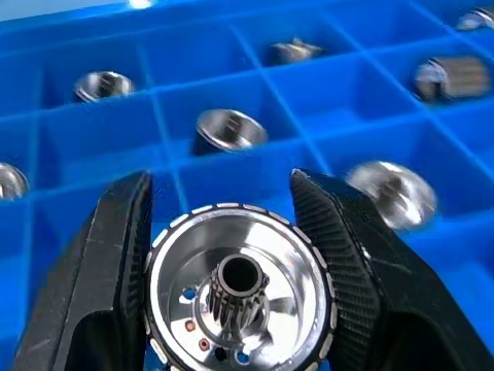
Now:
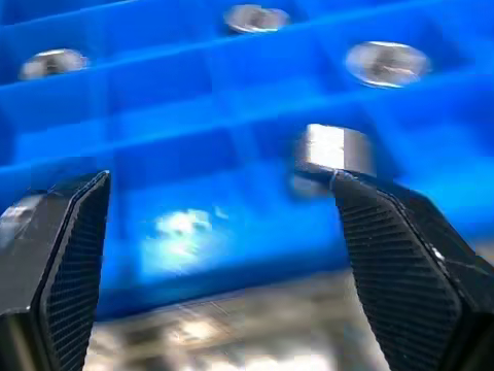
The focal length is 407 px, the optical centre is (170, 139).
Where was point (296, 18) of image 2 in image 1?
[278, 125]
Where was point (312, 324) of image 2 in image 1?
out of view
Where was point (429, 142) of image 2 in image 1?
hidden
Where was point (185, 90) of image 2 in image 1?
hidden
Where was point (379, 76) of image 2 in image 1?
[384, 209]
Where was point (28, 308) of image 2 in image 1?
on the gripper
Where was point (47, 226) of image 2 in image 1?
on the gripper
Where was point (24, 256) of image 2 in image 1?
on the gripper
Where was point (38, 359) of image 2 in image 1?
on the gripper
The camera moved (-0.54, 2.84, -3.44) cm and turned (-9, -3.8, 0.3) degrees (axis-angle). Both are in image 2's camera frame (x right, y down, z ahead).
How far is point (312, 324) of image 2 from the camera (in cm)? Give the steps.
In image 1: out of view, so can't triangulate
Estimated depth ≈ 12.8 cm
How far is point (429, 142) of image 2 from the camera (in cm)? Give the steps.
In image 1: hidden, so can't triangulate
Estimated depth ≈ 16.2 cm
